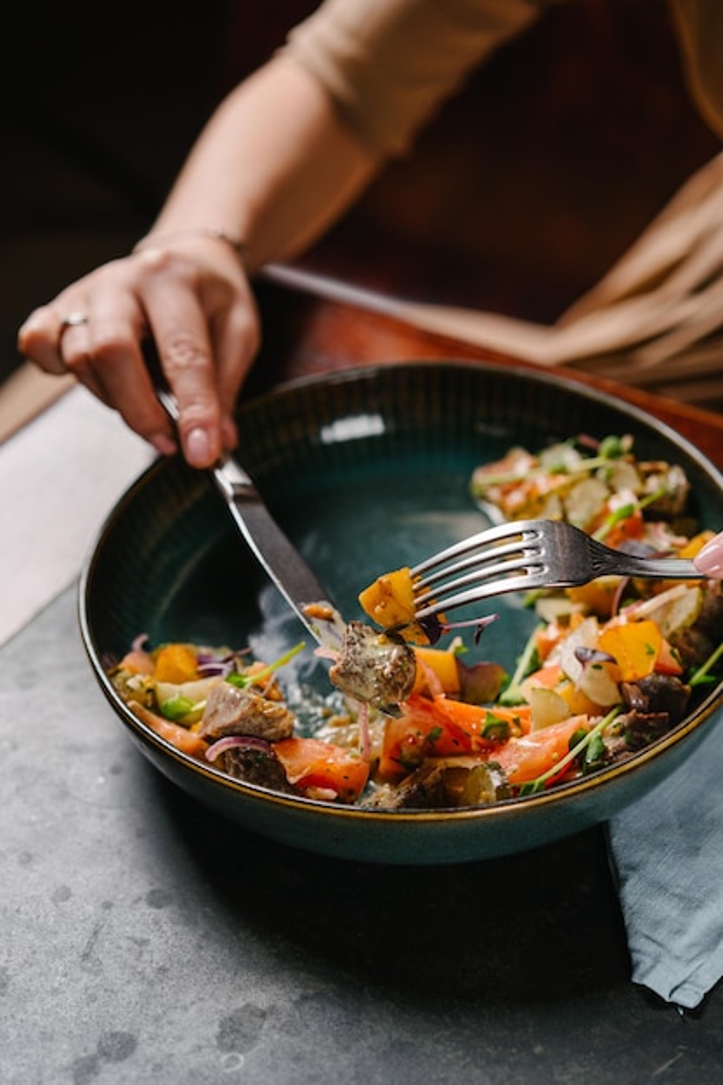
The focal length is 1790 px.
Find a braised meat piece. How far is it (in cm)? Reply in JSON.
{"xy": [245, 714], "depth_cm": 64.5}
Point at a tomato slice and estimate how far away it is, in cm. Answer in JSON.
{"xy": [444, 732], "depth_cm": 65.9}
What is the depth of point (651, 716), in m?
0.65
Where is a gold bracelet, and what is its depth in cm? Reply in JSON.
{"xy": [195, 233], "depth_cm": 86.3}
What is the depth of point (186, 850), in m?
0.67
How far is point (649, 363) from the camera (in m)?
1.01
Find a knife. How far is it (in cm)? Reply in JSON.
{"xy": [271, 546], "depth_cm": 72.1}
